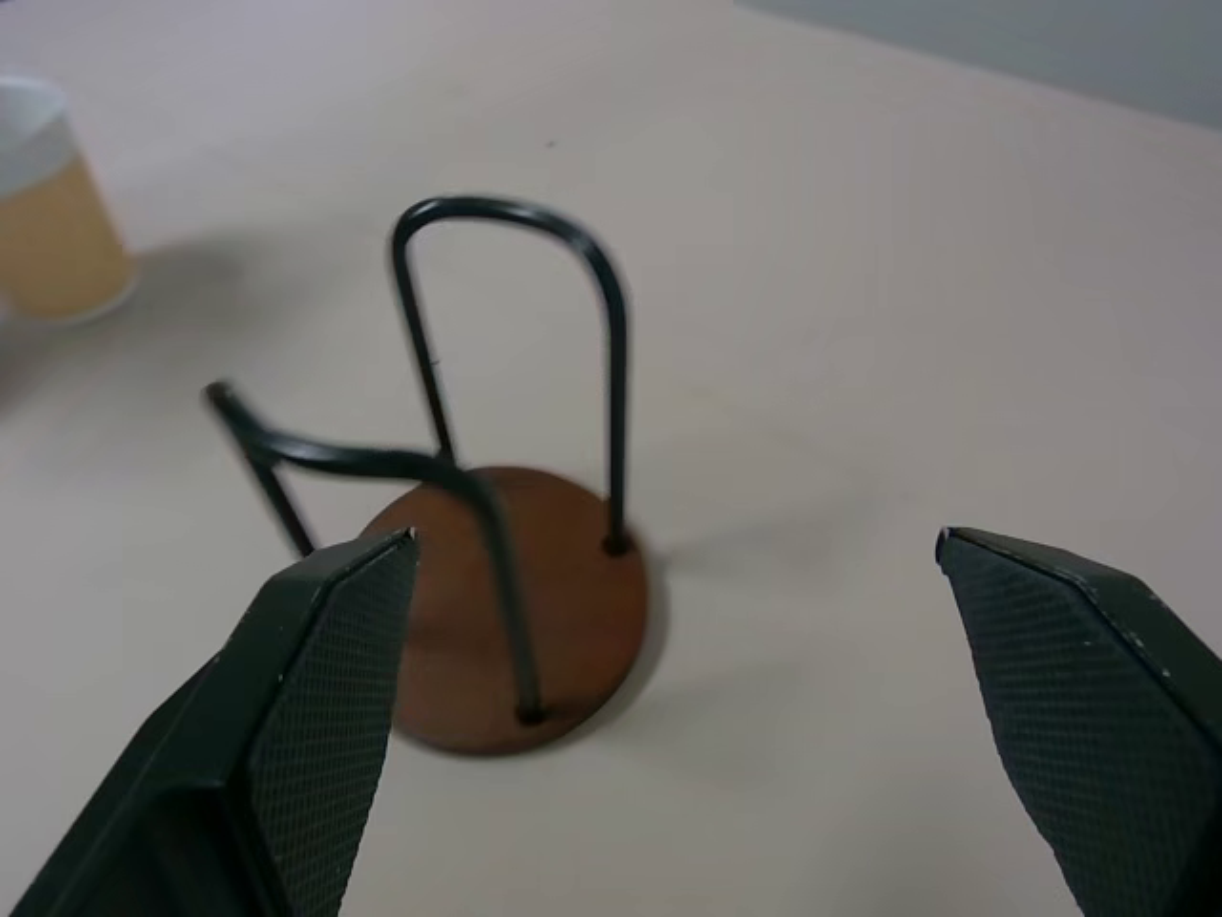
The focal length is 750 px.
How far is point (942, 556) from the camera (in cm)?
10.2
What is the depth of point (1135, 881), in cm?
6.7
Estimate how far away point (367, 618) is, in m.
0.083
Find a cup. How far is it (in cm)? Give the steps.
Location: (65, 266)
Opposite edges: (67, 123), (67, 318)
Span in pixels = 318 - 123 = 195 px
Real span ≈ 8.3 cm
Depth = focal length · real span / span in pixels = 750 · 8.3 / 195 = 31.9 cm
